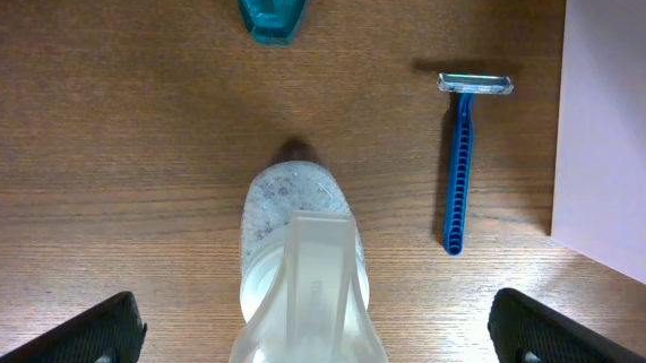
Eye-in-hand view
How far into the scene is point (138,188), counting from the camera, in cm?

Estimated at 23.2 cm.

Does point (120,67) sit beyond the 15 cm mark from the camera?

Yes

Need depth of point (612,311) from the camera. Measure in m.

Approximately 0.262 m.

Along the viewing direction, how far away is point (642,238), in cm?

It's roughly 18.0 cm from the lens.

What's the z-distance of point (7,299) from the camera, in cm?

It's about 23.9 cm away.

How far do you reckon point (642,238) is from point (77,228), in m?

Close to 0.319 m.

